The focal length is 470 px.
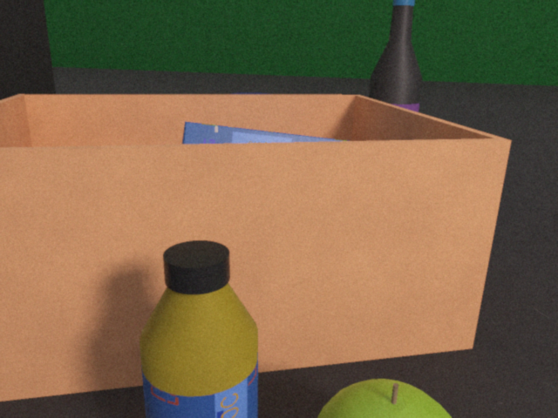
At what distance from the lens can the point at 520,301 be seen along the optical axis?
0.453 meters

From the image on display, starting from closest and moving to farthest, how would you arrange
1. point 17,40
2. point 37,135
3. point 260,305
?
point 260,305
point 37,135
point 17,40

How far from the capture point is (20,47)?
2.381 feet

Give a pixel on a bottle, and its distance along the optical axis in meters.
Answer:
[200,340], 0.204 meters

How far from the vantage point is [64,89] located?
2.265 meters

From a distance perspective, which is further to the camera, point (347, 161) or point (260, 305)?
point (260, 305)

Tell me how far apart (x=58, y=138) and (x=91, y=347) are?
12.36 inches

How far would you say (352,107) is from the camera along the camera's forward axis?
1.961 feet

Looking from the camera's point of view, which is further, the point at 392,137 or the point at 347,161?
the point at 392,137

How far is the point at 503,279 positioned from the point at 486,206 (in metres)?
0.195

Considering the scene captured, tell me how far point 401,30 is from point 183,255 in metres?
0.577

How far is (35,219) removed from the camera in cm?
27.9

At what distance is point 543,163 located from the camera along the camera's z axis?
100.5 cm

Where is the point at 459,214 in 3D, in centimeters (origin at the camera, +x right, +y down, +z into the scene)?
(12.9, 0.4, 33.6)

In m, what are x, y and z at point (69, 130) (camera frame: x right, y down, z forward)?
(-0.241, -0.091, 0.541)

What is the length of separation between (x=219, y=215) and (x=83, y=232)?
0.083 m

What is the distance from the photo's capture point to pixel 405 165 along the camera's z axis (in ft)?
1.033

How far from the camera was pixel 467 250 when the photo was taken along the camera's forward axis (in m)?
0.348
